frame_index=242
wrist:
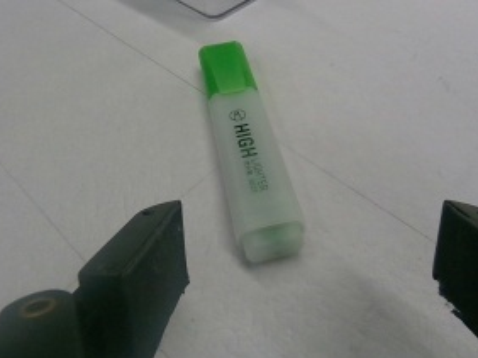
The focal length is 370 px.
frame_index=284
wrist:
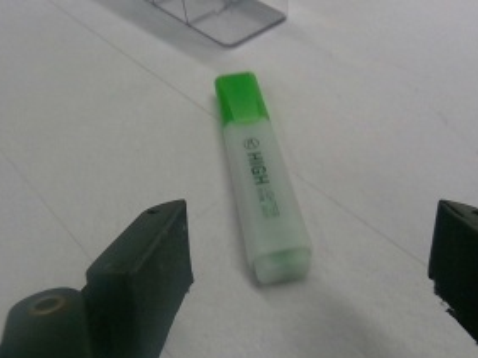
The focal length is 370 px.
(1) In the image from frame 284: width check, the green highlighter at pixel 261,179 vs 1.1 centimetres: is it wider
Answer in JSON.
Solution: {"result": true}
